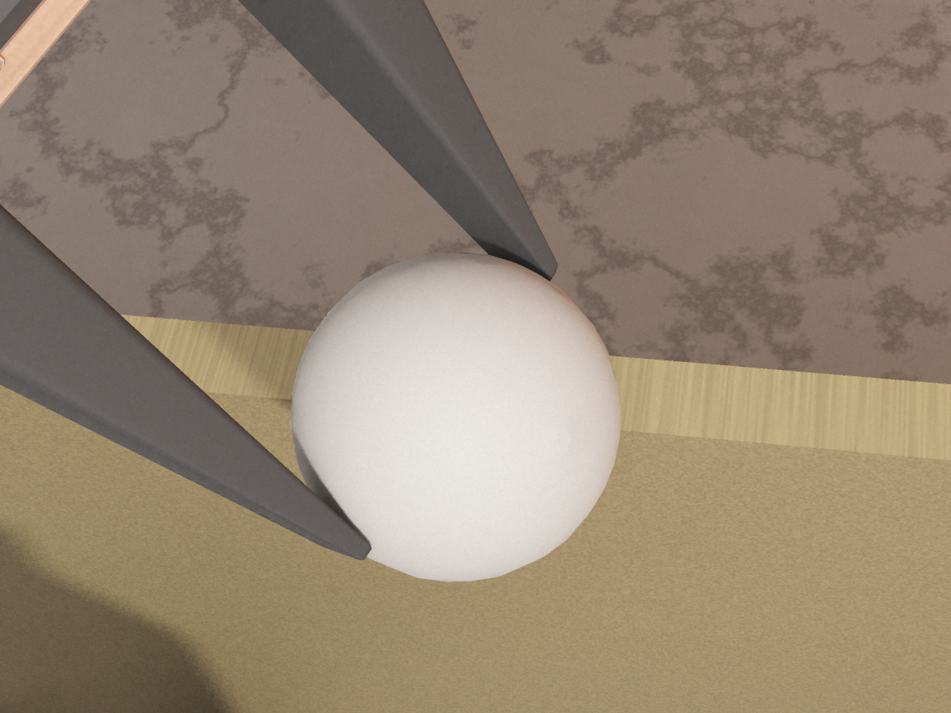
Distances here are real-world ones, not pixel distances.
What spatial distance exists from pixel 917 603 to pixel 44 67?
5.219 feet

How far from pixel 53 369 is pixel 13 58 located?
4.9 cm

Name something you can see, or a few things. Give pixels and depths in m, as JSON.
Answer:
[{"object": "ball", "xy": [456, 415], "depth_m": 0.292}]

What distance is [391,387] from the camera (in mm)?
295

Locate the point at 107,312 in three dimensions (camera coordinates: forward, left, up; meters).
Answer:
(0.260, 0.060, 0.007)

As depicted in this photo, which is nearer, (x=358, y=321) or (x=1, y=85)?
(x=1, y=85)

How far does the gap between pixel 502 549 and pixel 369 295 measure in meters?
0.055

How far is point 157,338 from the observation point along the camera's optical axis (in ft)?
1.294

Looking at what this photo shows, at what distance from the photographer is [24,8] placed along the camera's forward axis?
250 millimetres

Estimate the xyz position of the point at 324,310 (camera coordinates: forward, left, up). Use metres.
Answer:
(1.603, 0.151, 0.046)

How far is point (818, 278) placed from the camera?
5.139 feet

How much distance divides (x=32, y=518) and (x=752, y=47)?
4.602 feet

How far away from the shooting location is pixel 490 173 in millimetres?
312

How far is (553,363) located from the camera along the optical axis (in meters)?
0.300

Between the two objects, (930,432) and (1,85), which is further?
(930,432)

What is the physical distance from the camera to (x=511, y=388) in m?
0.294

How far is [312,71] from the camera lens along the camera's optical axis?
30.9 centimetres

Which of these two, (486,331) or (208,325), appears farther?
(208,325)
